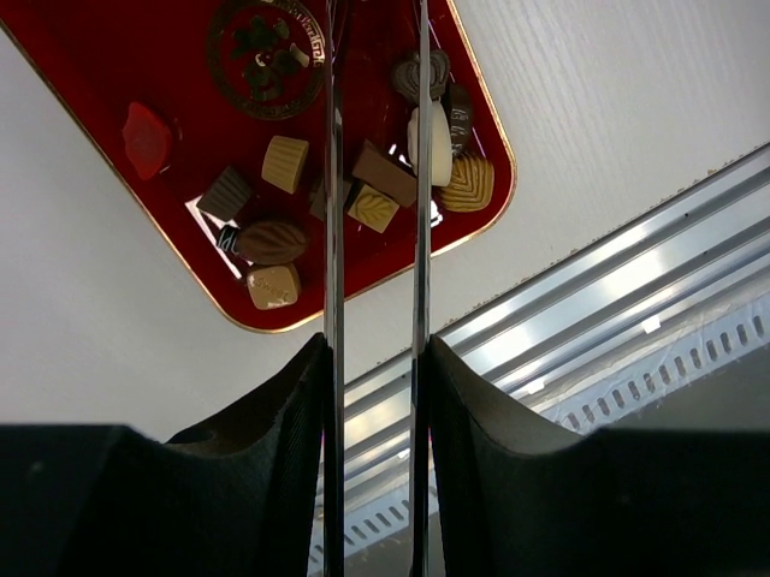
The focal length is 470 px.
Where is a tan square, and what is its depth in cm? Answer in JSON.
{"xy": [373, 209], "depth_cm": 23.1}
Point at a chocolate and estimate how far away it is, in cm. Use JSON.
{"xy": [375, 168], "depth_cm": 22.0}
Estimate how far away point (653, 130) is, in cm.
24.4
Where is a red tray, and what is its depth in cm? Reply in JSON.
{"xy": [105, 54], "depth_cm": 20.8}
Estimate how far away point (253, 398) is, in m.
0.094
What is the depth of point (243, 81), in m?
0.217
